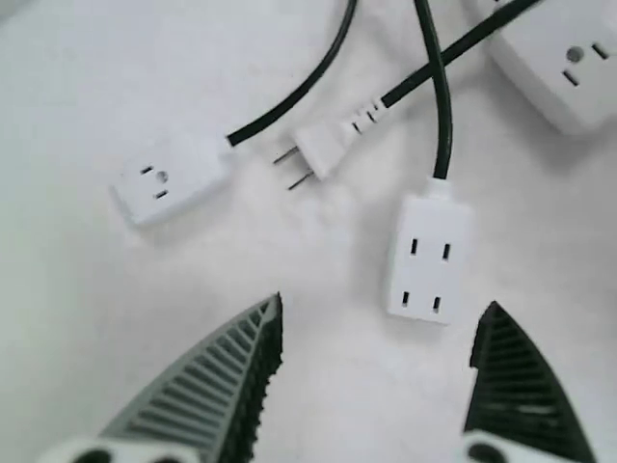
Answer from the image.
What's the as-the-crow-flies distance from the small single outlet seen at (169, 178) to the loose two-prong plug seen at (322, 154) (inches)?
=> About 2.6 inches.
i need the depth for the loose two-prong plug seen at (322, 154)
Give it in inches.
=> About 7.1 inches.
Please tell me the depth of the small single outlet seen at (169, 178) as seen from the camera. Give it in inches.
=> About 7.3 inches.
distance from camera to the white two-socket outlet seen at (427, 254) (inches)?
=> About 6.6 inches.
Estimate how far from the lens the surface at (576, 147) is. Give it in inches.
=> About 6.8 inches.
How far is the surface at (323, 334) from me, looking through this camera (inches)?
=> About 8.0 inches.
